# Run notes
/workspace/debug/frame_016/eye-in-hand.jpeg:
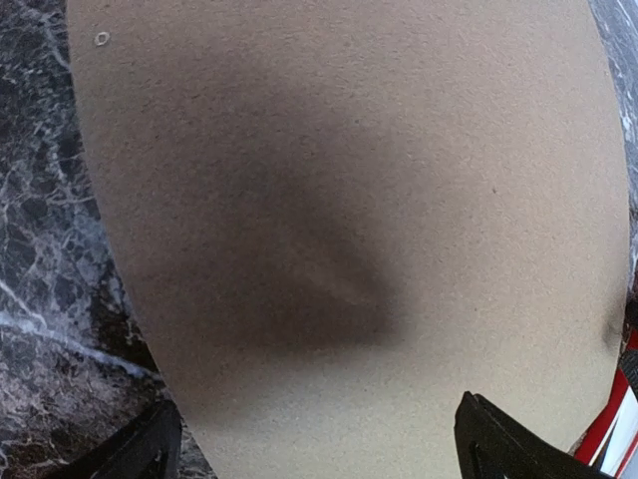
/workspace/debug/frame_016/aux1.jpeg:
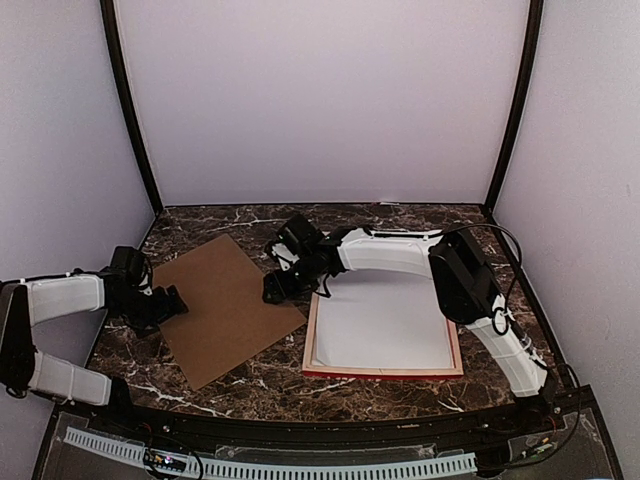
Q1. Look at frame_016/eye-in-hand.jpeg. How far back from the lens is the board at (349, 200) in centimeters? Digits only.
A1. 10.6

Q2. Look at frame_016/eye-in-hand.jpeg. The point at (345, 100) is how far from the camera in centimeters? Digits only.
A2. 10.2

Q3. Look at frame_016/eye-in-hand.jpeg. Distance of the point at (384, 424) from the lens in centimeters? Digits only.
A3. 12.2

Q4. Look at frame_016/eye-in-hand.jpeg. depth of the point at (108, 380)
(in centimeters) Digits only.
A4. 8.6

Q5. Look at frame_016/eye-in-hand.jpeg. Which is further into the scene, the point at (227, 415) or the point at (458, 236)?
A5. point at (458, 236)

